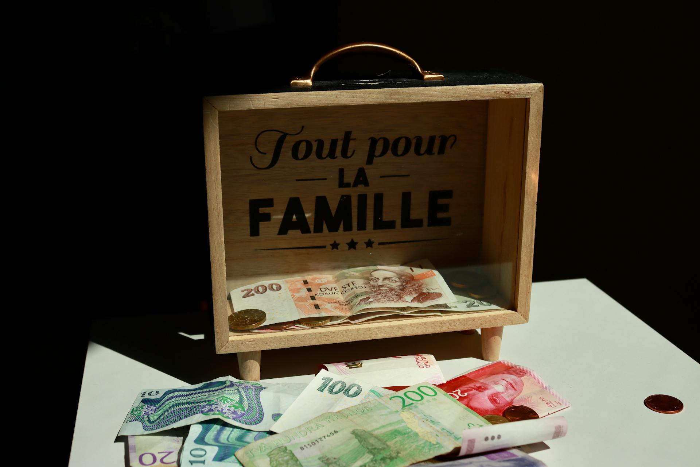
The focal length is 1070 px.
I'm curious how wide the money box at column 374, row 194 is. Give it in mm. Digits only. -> 207
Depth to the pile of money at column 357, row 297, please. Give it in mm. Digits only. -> 652
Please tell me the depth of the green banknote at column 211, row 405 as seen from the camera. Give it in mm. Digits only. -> 595
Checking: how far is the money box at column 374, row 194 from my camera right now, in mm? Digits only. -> 682
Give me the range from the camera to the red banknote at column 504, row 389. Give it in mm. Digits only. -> 624
